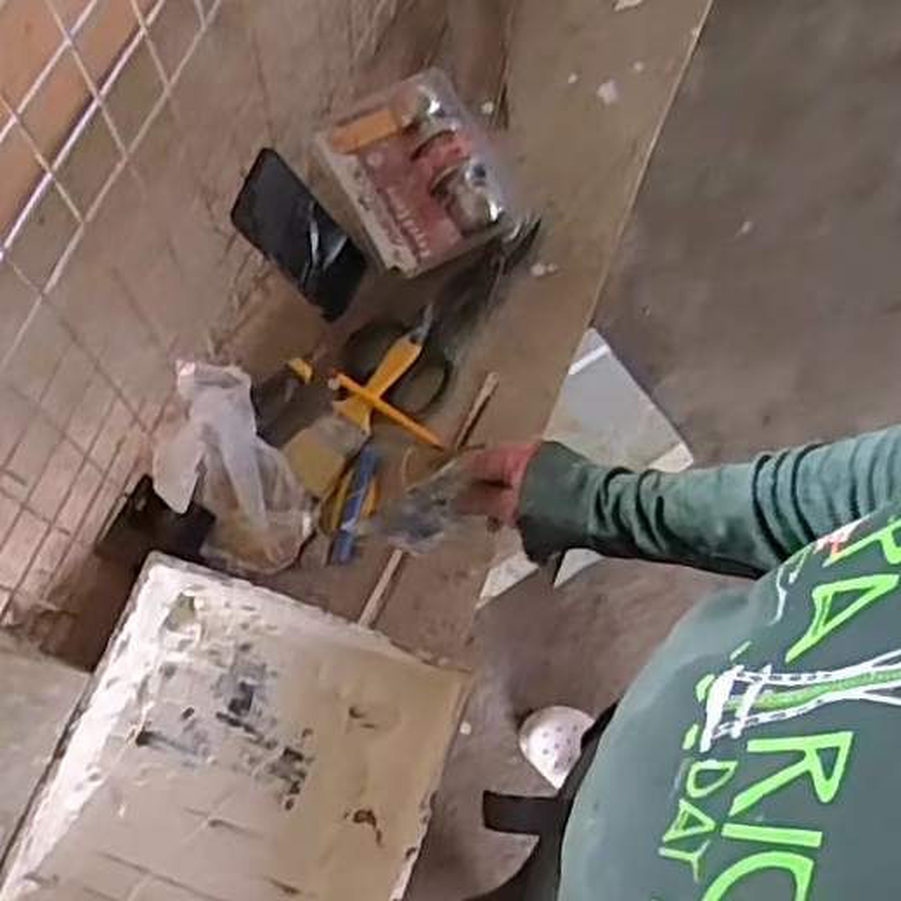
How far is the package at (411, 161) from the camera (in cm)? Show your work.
Opposite edges: (365, 99), (458, 257)
Actual span parallel to the image plane ≈ 18.3 cm
Span in pixels = √((458 − 365)² + (257 − 99)²) = 183 px
Focal length ≈ 960 px
Distance from the camera = focal length × actual span ÷ span in pixels = 960 × 18.3 ÷ 183 = 96.0 cm
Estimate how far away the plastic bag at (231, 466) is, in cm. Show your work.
Opposite edges: (176, 362), (278, 572)
Actual span parallel to the image plane ≈ 20.3 cm
Span in pixels = √((278 − 176)² + (572 − 362)²) = 233 px
Distance from the camera = focal length × actual span ÷ span in pixels = 960 × 20.3 ÷ 233 = 83.6 cm
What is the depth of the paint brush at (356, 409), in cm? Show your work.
Opposite edges: (430, 305), (317, 500)
Actual span parallel to the image plane ≈ 21.2 cm
Span in pixels = √((430 − 317)² + (500 − 305)²) = 225 px
Distance from the camera = focal length × actual span ÷ span in pixels = 960 × 21.2 ÷ 225 = 90.5 cm
